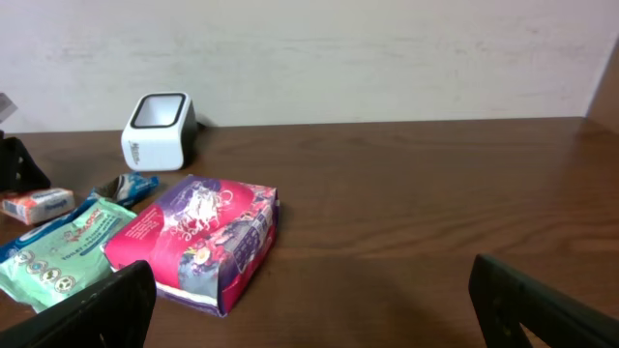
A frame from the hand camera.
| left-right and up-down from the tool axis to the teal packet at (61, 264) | 8.6 inches to the left; 4.6 inches down |
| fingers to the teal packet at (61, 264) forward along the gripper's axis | 5.6 inches |
